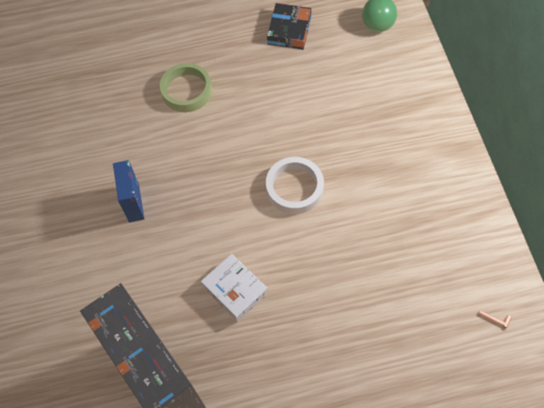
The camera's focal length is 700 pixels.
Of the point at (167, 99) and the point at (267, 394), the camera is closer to the point at (267, 394).
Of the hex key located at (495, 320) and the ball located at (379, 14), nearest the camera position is the hex key.
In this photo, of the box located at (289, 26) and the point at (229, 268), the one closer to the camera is the point at (229, 268).
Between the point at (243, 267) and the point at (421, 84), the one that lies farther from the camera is the point at (421, 84).
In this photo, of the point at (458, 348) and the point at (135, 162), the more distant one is the point at (135, 162).
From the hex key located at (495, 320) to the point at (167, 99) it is 67.4 cm.
